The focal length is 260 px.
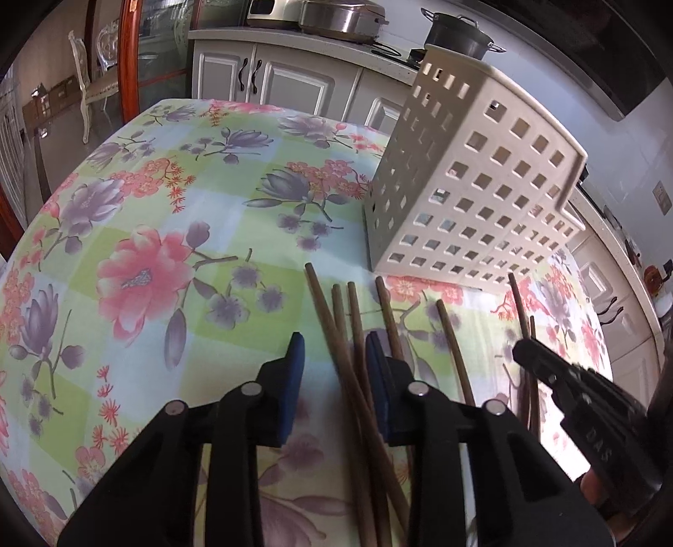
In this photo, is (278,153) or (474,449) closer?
(474,449)

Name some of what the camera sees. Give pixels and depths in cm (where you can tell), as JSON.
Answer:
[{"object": "cooker", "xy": [340, 16]}, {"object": "white perforated utensil basket", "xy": [475, 185], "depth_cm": 11.4}]

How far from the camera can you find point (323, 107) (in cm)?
63.1

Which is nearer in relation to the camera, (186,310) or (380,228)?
(186,310)

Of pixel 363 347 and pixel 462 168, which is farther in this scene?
pixel 363 347

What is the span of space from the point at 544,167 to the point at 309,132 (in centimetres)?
26.3

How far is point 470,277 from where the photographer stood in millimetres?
184

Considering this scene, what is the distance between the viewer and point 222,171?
0.672ft

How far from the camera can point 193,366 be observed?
11.7 cm

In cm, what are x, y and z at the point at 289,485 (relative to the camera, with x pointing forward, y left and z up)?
(9.6, 2.3, -10.3)

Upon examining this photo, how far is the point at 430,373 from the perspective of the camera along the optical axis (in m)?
0.15

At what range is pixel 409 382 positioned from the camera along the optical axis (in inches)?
3.30

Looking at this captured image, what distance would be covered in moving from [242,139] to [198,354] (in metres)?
0.23

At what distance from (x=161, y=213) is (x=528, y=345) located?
0.28 meters

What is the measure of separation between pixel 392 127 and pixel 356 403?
660 millimetres

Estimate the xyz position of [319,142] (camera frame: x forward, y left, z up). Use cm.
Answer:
(27.3, 1.8, 15.6)

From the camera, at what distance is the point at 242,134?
0.25 m

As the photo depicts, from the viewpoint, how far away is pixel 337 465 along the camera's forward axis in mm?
108
